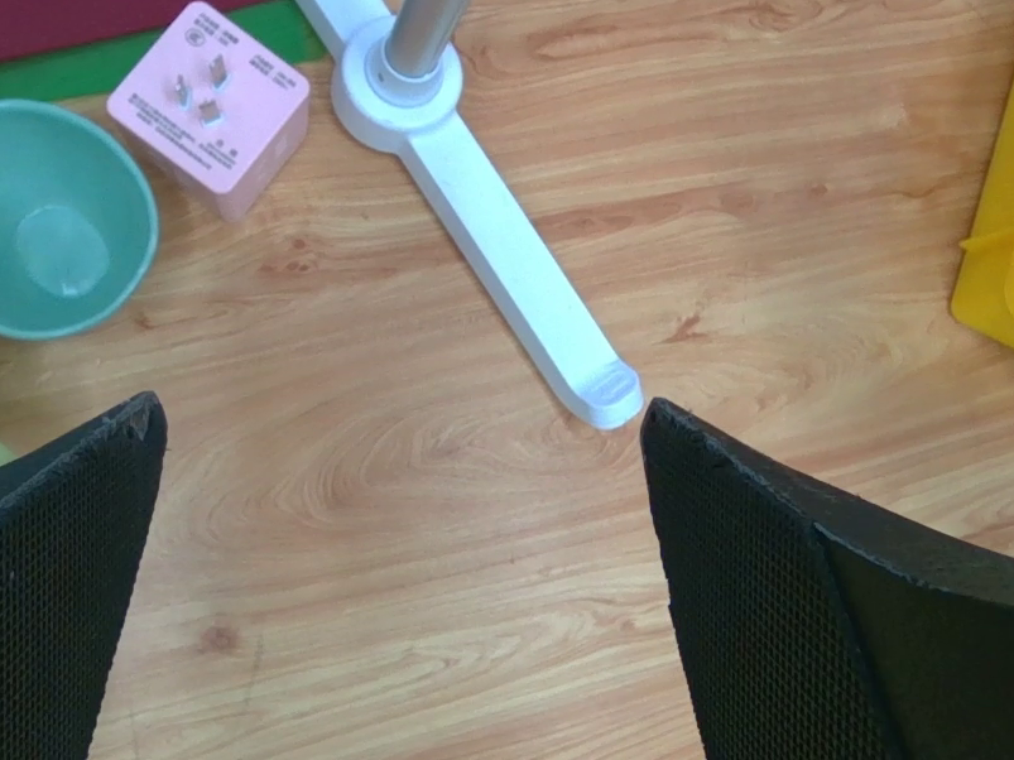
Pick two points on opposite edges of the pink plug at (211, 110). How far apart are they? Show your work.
True size ≈ 6.3 cm
Opposite edges: (167, 170), (260, 46)
Apparent size = sqrt((260 - 167)^2 + (170 - 46)^2) = 155 px
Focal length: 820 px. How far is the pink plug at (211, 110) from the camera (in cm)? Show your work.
Depth = focal length * true size / apparent size = 820 * 6.3 / 155 = 33.3 cm
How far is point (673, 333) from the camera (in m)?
0.407
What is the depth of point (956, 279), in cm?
43.9
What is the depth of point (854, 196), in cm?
43.6
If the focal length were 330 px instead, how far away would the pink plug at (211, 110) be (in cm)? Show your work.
Depth = focal length * true size / apparent size = 330 * 6.3 / 155 = 13.4 cm
